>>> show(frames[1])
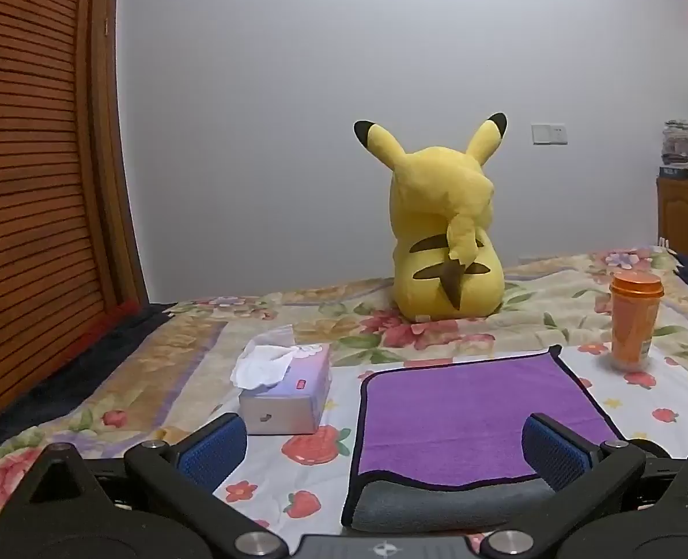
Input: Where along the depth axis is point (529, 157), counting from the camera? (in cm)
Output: 172.2 cm
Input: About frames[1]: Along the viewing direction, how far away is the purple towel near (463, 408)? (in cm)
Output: 49.2 cm
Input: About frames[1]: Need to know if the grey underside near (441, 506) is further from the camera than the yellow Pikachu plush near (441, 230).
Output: no
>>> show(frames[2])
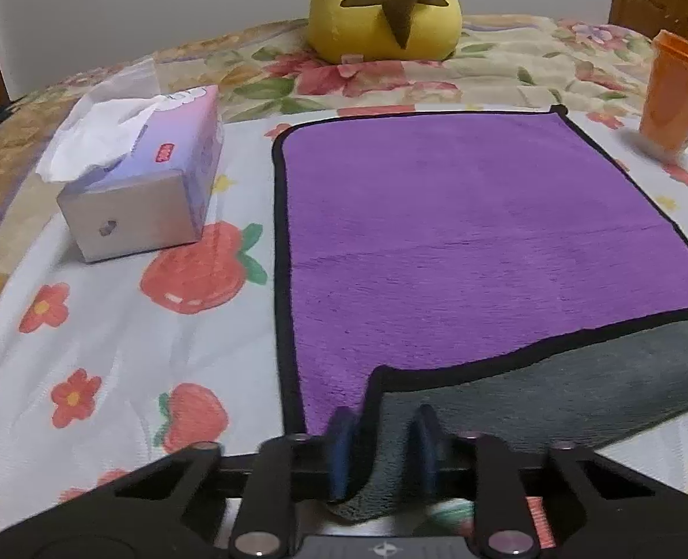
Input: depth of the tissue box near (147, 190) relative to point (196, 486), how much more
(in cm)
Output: 15.7 cm
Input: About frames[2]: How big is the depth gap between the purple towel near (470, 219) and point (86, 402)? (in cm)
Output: 8.0 cm
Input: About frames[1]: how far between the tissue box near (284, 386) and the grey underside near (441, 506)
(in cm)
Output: 24.3 cm
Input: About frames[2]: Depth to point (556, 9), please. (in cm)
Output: 139.0 cm
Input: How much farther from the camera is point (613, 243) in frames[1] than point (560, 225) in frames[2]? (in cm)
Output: 151.2 cm
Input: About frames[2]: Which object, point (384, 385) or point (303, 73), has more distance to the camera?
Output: point (303, 73)
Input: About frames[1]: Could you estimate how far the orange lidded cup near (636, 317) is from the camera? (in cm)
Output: 48.0 cm
